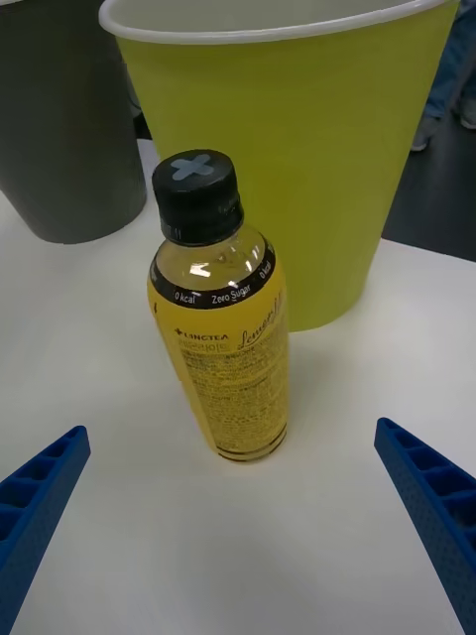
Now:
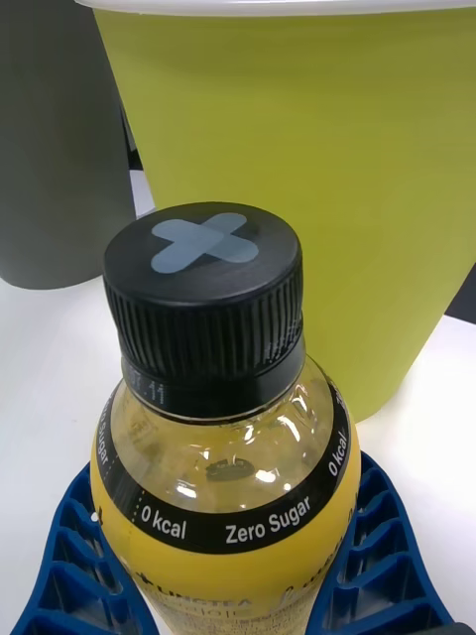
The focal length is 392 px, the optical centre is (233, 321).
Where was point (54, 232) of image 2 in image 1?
[79, 193]
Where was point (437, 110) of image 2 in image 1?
[326, 88]
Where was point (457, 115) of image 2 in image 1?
[339, 90]
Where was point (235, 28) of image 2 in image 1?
[204, 49]
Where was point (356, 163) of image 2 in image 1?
[284, 123]
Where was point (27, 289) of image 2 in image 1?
[59, 244]
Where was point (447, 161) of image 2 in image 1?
[342, 118]
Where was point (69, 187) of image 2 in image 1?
[90, 154]
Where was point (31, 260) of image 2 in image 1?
[62, 218]
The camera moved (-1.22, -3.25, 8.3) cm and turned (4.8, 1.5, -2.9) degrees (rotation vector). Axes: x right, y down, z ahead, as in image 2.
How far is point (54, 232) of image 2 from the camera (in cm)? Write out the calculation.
Match in image 1: (79, 193)
Lens distortion: small
Corrected for the turn = (79, 193) rotated by (-4.8, -1.5, 2.9) degrees = (77, 220)
Shift in x = 77 - 54 = 23 px
Pixels from centre = 77 - 233 = -156 px
Depth = (focal length × move right - pixels from centre × move ahead) / shift = (392 × (-1.22) - (-156) × 8.3) / 23 = (-478.24 - (-1294.8)) / 23 = 816.56 / 23 = 35.5 cm
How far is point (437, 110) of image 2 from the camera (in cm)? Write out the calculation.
Match in image 1: (326, 88)
Lens distortion: small
Corrected for the turn = (326, 88) rotated by (-4.8, -1.5, 2.9) degrees = (322, 136)
Shift in x = 322 - 437 = -115 px
Pixels from centre = 322 - 233 = 89 px
Depth = (focal length × move right - pixels from centre × move ahead) / shift = (392 × (-1.22) - 89 × 8.3) / (-115) = (-478.24 - 738.7) / (-115) = -1216.94 / (-115) = 10.6 cm
